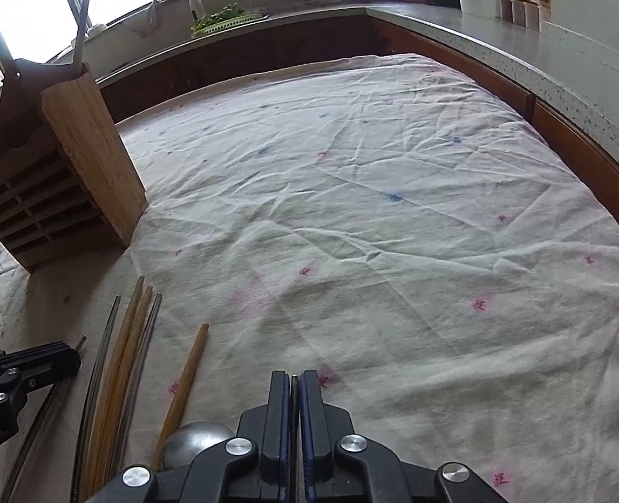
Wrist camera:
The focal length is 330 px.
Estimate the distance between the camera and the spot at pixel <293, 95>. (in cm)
The camera is 39.6 centimeters from the spot at pixel <293, 95>.
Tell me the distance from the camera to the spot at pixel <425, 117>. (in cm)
About 29.4 centimeters.
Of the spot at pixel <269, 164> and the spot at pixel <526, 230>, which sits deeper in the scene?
The spot at pixel <269, 164> is further.
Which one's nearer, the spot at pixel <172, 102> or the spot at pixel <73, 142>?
The spot at pixel <73, 142> is in front.
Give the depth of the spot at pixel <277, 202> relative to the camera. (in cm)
Close to 23.3 centimeters.
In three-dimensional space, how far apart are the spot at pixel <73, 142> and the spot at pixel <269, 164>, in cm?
I'd say 15.8 centimeters.
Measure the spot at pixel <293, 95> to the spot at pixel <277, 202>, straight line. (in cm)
My estimate is 23.3 centimeters.
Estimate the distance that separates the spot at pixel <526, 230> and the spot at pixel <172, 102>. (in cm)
Around 50.0 centimeters.
